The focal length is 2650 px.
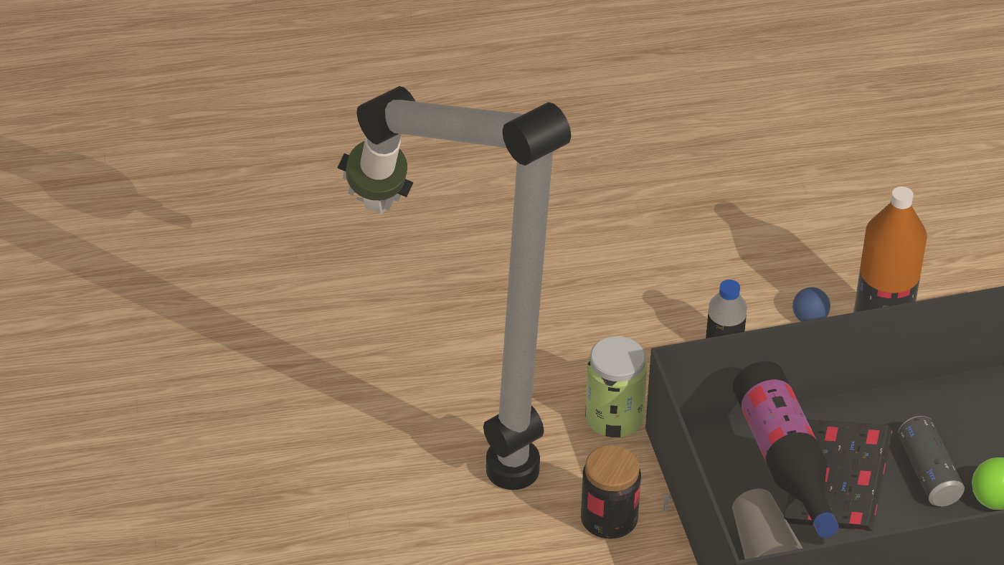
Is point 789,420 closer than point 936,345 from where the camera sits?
Yes

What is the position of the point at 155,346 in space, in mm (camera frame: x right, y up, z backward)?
(-519, -96, -3961)

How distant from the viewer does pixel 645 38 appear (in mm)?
4479

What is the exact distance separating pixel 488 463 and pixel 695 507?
0.319 m

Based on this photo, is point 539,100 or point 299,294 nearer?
point 299,294

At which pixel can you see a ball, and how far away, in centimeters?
[811, 304], 396.8 centimeters

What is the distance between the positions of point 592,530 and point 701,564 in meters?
0.163

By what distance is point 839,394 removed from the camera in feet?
12.804

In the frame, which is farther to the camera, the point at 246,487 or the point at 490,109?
the point at 490,109

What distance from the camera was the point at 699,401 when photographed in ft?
12.581

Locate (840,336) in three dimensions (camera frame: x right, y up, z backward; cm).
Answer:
(48.7, -7.8, -381.1)

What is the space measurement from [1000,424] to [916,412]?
12.1 cm

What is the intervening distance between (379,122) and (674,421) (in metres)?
0.590

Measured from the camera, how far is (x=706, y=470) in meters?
3.796

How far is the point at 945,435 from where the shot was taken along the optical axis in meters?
3.848

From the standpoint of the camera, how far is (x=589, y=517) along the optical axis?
12.099ft

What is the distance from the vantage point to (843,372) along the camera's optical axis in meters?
3.869

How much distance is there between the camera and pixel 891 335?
3.838 meters
